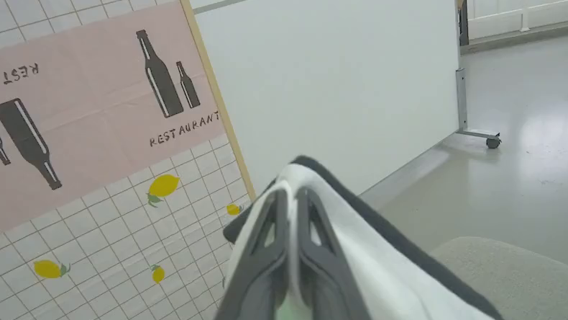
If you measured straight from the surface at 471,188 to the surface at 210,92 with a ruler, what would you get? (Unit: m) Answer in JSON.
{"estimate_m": 1.14}
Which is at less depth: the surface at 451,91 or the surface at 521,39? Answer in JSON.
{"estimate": "surface at 451,91"}
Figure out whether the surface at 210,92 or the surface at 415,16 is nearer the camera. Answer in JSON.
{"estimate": "surface at 210,92"}
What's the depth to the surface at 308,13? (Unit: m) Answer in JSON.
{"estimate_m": 1.13}
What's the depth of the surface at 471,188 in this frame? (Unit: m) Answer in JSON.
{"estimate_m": 1.43}
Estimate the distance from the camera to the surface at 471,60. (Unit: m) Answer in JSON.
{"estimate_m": 2.82}
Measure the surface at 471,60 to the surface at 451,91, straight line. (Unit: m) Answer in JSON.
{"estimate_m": 1.46}
